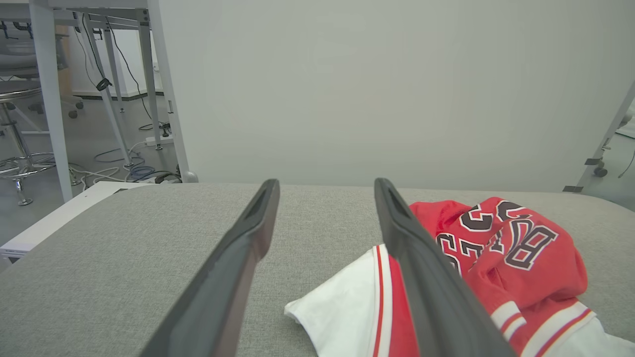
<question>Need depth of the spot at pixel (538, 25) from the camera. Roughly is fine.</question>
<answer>0.52 m</answer>
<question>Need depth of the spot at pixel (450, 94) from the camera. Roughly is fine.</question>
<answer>0.59 m</answer>
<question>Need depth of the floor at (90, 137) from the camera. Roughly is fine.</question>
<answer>1.63 m</answer>
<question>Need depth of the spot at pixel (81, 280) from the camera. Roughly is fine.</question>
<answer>0.25 m</answer>
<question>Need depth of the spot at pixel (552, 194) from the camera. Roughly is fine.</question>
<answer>0.51 m</answer>
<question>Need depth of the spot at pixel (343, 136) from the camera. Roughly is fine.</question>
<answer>0.66 m</answer>
